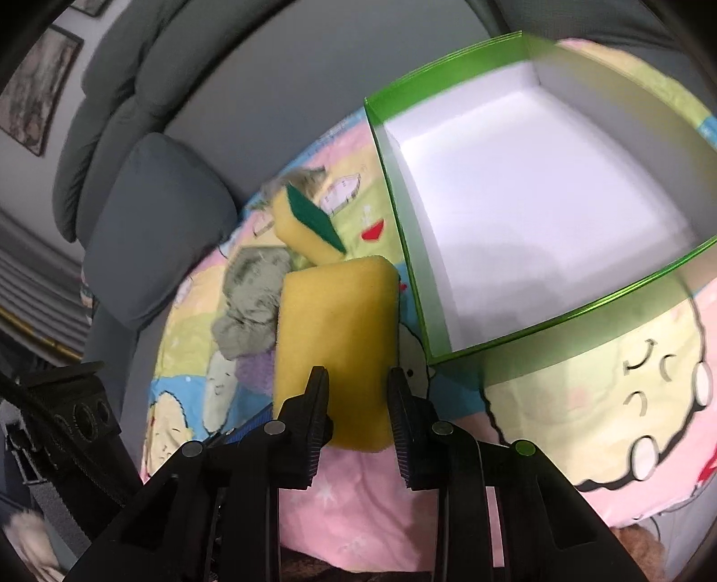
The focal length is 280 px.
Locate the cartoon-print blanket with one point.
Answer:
[606,426]

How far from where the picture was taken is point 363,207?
28.3 centimetres

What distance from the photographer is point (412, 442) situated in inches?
2.85

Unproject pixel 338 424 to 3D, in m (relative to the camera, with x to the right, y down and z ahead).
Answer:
(-0.009, 0.059, 0.114)

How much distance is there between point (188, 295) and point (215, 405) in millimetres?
307

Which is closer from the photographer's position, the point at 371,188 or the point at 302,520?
the point at 302,520

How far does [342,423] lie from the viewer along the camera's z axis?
0.11m

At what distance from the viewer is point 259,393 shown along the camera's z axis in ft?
0.81

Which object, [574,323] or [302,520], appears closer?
[574,323]

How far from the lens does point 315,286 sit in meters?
0.14

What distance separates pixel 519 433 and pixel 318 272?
133 mm

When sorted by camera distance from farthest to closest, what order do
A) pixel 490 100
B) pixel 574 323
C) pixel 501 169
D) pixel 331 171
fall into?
pixel 331 171 → pixel 490 100 → pixel 501 169 → pixel 574 323

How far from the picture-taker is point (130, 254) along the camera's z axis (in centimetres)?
56.6

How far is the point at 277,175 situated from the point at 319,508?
0.65m

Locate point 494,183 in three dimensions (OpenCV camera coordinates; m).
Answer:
(0.107, -0.086, 0.189)

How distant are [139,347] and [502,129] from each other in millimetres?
1114

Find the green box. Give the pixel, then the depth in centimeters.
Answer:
(529, 214), 16.1 centimeters

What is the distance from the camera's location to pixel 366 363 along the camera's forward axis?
0.12 metres

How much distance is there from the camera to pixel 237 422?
0.25m
